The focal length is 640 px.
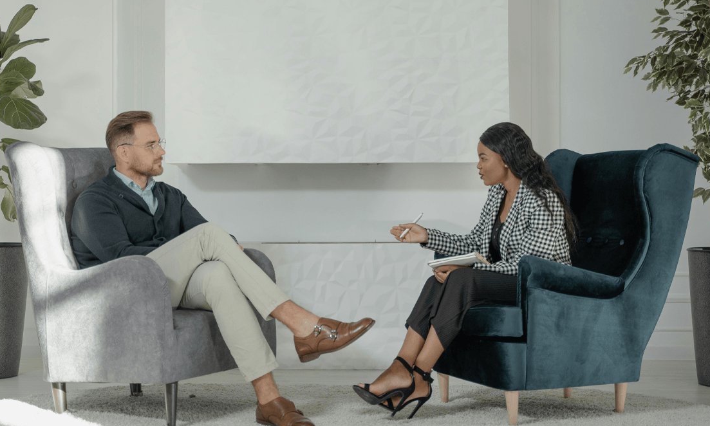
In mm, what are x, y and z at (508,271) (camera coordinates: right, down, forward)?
(544, 206, 2272)

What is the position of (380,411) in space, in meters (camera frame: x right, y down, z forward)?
(0.09, 0.72, 2.33)

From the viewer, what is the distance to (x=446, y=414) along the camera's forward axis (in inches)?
91.2

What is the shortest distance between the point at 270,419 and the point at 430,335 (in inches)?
23.6

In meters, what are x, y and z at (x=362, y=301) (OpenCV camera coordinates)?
(0.04, 0.46, 3.35)

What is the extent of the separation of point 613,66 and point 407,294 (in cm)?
177

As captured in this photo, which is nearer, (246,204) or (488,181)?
(488,181)

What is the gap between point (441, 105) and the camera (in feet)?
10.9

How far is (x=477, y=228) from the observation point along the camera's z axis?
105 inches

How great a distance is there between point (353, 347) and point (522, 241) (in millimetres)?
1334

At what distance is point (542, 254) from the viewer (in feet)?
7.44

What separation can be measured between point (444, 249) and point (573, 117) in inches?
60.8

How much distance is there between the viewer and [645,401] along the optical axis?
99.3 inches

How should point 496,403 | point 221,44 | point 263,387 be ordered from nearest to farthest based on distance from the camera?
point 263,387 → point 496,403 → point 221,44

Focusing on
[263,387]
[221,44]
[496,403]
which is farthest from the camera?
[221,44]

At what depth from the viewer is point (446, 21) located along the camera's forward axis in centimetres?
331

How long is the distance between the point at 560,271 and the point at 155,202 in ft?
4.99

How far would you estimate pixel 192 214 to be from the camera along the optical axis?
2649 mm

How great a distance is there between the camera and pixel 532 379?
2104 mm

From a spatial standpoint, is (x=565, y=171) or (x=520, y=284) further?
(x=565, y=171)

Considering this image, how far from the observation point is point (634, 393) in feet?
8.83

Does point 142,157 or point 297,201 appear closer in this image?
point 142,157

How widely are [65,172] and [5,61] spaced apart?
1.45 m
